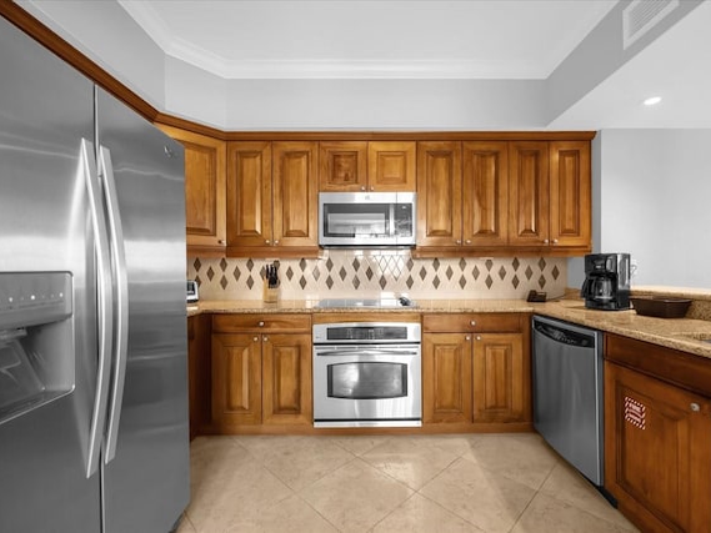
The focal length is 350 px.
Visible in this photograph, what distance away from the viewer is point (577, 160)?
111 inches

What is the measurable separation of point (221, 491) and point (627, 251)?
327cm

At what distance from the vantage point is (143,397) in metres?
1.33

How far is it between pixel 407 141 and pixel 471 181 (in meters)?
0.60

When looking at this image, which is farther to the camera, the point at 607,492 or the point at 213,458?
the point at 213,458

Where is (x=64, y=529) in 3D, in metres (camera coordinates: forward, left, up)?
(0.96, 0.78, -0.70)

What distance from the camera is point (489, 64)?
2657 millimetres

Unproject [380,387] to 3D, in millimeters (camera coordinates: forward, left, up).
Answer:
(2526, -181, -865)

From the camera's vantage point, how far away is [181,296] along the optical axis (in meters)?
1.61

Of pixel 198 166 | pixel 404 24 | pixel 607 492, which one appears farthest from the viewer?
pixel 198 166

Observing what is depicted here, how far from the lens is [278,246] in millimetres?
2865

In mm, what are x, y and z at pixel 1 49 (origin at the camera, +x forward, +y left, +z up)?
(796, 775, 478)

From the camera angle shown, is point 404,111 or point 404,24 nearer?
point 404,24

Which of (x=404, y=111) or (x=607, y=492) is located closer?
(x=607, y=492)

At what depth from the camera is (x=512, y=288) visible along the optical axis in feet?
10.3

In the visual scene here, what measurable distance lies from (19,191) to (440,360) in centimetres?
235

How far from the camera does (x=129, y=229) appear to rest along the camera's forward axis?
123 cm

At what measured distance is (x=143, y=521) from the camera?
133 cm

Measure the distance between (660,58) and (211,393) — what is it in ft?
11.1

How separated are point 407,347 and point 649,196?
2259 mm

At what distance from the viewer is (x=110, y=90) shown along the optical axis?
6.89ft

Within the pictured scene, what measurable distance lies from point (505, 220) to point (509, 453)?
5.55ft

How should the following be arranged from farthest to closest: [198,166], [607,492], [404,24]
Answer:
[198,166] > [404,24] > [607,492]
